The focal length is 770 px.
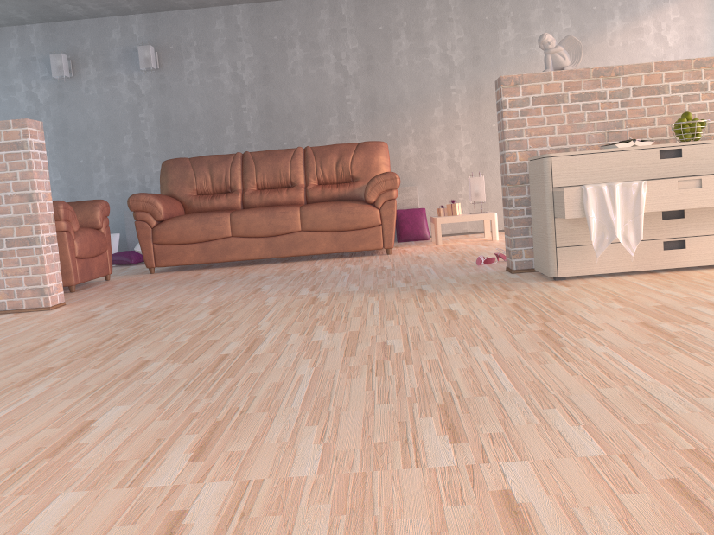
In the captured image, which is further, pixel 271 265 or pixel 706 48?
pixel 706 48

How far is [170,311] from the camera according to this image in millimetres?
3781

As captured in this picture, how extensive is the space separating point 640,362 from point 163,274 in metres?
4.63

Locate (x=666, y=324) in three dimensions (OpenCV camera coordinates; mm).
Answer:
(991, 183, 2462)

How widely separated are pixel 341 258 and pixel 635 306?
11.4ft

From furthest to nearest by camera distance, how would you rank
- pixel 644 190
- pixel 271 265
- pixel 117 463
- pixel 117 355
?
pixel 271 265 → pixel 644 190 → pixel 117 355 → pixel 117 463

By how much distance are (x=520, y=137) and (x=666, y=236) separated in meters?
0.92

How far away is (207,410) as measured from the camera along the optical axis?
6.16 ft

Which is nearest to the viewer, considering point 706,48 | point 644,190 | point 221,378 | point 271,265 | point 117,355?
point 221,378

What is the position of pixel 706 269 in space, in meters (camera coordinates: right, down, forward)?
(1.68, 0.01, 3.69)

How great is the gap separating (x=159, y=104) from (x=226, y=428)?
659 cm

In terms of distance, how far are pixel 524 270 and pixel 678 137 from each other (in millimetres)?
1062

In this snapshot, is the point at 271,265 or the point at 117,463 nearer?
the point at 117,463

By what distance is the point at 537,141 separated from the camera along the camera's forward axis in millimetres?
4094

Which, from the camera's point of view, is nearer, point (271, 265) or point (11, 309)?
point (11, 309)

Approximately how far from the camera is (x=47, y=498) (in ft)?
4.51

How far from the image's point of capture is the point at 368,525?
3.79 feet

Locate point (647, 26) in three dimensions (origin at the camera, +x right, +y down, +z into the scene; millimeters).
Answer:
(2841, -2362, 7541)

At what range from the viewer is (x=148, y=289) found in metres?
4.98

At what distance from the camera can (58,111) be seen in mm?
7796

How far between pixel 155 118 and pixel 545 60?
188 inches

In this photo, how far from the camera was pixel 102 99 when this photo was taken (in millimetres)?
7768

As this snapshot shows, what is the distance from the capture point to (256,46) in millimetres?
7672
